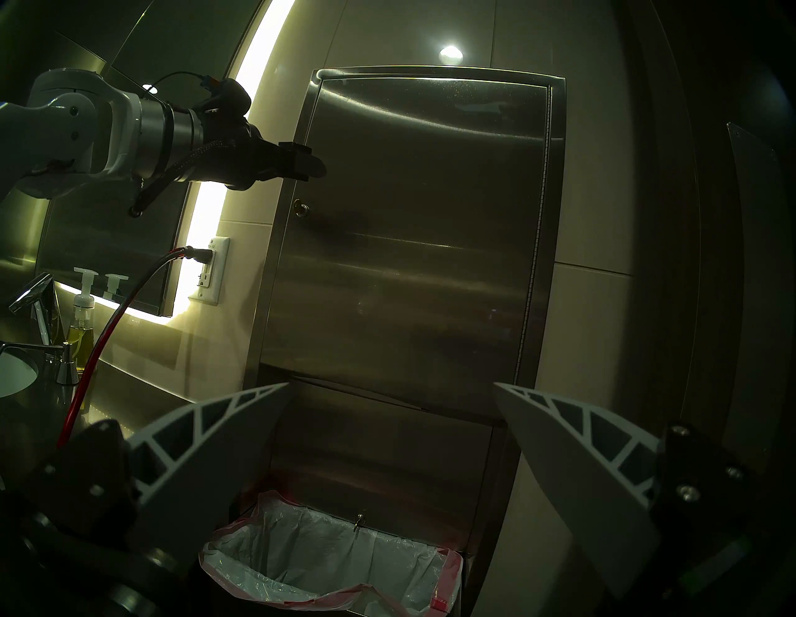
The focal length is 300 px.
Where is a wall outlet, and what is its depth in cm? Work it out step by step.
Pixel: (208, 285)
Edges: (202, 301), (219, 236)
Span in the image = sqrt((219 - 202)**2 + (301 - 236)**2) = 67 px
True span ~ 11.9 cm
Distance = focal length * true span / span in the image = 300 * 11.9 / 67 = 53.3 cm
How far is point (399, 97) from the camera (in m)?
0.461
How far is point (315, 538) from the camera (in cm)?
49.6
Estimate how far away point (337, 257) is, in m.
0.462
